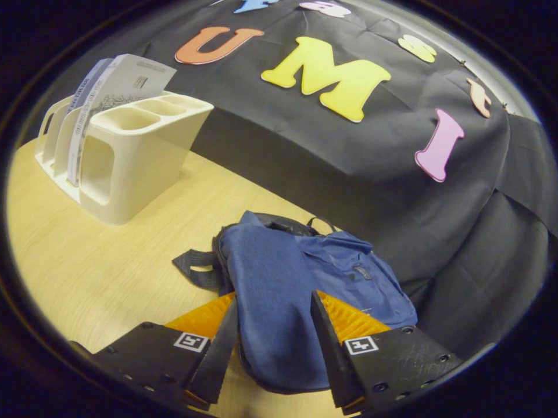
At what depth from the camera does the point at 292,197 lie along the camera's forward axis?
64.1 cm

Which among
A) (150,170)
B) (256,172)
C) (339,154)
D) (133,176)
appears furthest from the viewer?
(256,172)

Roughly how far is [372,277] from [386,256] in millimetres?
427

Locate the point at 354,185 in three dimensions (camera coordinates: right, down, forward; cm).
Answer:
(23.8, -8.9, 57.3)

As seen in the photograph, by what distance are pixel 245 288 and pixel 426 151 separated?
0.69 meters

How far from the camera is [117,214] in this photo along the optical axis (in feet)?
0.61

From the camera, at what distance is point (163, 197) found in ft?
0.99

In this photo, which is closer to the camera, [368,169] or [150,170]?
[150,170]

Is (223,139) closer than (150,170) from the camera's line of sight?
No

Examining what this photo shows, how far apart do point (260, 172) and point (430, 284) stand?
0.89 meters

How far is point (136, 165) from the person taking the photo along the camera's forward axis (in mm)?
168

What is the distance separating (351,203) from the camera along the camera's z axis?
23.97 inches

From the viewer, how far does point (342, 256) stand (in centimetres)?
32.7

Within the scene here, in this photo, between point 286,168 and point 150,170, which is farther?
point 286,168

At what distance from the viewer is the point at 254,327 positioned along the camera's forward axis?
0.12 m

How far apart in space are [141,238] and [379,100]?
731mm

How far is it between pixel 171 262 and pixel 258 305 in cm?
13.1

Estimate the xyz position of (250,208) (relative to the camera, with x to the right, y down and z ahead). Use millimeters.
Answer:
(-66, -3, 449)

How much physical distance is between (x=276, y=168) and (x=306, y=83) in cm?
35.0

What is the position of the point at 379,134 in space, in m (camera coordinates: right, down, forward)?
(0.312, -0.275, 0.504)

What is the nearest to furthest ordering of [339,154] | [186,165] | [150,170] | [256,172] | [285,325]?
[285,325]
[150,170]
[186,165]
[339,154]
[256,172]

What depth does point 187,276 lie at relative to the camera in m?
0.20

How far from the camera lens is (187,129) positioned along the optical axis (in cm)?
23.7
